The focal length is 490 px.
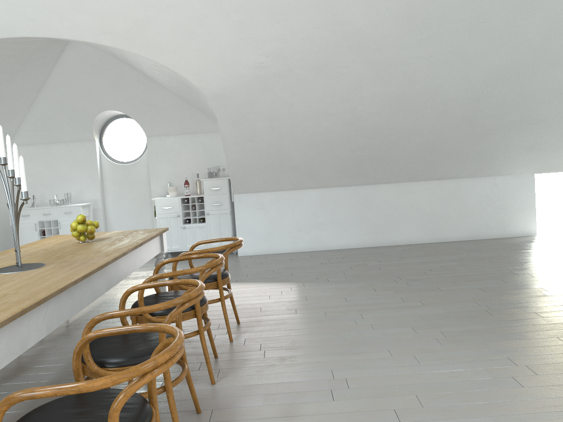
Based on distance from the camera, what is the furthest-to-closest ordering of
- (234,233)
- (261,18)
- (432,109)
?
1. (234,233)
2. (432,109)
3. (261,18)

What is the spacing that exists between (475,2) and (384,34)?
0.86 meters

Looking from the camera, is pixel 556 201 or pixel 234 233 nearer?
pixel 234 233

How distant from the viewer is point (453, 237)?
23.4 feet

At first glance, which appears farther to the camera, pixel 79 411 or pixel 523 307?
pixel 523 307

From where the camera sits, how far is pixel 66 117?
7310 millimetres

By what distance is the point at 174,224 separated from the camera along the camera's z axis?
23.9 feet

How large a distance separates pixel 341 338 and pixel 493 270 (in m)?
2.51

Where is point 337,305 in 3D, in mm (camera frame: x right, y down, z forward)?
(495, 972, 4326)

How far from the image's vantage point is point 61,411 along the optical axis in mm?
1657

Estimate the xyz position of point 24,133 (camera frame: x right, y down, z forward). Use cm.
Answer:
(-396, -97, 751)

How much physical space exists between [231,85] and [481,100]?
2.91 meters

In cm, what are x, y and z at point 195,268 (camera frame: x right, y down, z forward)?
(-50, 42, 283)

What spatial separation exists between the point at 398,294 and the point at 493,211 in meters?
3.31

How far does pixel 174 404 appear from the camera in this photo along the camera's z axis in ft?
7.14

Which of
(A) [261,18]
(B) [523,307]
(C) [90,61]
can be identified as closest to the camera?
(B) [523,307]

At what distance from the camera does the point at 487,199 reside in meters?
7.09

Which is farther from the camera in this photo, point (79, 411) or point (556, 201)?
point (556, 201)

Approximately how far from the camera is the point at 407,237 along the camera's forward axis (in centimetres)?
712

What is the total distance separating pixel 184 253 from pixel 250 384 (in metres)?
1.08

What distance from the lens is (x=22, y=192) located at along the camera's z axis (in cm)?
247

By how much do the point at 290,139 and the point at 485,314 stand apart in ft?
10.4

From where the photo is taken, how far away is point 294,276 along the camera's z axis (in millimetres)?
5600
